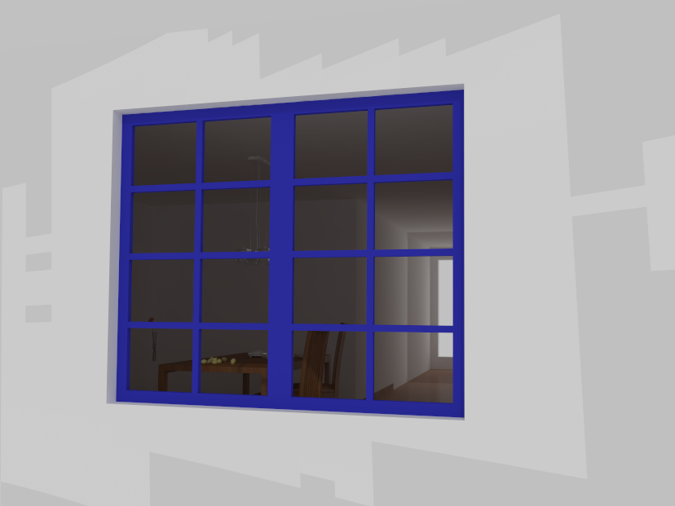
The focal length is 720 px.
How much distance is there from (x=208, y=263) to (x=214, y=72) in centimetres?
577

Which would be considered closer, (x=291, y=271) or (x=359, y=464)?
(x=359, y=464)

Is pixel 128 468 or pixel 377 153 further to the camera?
pixel 377 153

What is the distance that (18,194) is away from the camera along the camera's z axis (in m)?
3.66

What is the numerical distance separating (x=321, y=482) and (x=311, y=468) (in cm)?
8

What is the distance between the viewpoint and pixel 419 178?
3.23 meters

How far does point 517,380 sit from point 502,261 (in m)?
0.50

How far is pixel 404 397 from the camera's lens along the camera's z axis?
982 cm

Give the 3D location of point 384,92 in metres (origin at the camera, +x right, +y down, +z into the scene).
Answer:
(0.21, -0.72, 3.26)

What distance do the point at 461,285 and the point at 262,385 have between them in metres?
2.61

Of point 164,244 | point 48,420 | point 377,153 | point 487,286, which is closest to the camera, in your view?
point 487,286

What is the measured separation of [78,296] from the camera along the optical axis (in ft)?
11.6

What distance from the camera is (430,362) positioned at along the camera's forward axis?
1482 centimetres

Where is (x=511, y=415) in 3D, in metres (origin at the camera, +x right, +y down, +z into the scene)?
(0.72, 0.67, 2.96)

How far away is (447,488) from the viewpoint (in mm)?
3002

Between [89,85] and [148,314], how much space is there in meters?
5.88

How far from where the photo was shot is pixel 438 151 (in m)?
6.07

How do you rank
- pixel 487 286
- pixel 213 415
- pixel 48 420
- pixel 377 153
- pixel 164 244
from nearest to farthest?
1. pixel 487 286
2. pixel 213 415
3. pixel 48 420
4. pixel 377 153
5. pixel 164 244

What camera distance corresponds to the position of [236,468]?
3248mm

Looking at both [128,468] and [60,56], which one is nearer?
[128,468]

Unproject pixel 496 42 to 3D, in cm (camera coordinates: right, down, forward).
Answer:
(67, -89, 310)

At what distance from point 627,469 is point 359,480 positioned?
1088 millimetres

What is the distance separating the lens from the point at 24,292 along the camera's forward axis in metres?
3.61
